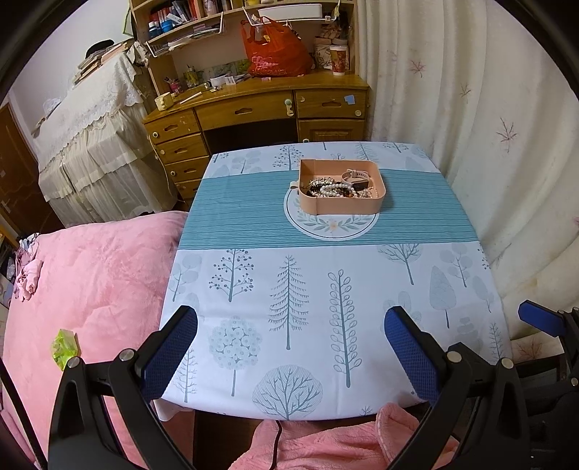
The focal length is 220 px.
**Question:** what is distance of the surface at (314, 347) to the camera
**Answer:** 0.305 m

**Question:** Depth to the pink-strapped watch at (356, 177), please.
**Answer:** 0.493 m

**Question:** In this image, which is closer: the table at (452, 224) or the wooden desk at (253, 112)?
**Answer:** The table

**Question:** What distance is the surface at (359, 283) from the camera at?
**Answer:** 0.353 m

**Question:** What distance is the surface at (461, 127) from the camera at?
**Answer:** 0.384 m

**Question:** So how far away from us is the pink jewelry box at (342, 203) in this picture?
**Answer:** 0.413 m

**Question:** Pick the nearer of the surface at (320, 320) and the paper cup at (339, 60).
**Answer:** The surface at (320, 320)

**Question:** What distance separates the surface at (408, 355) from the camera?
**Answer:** 0.079 m

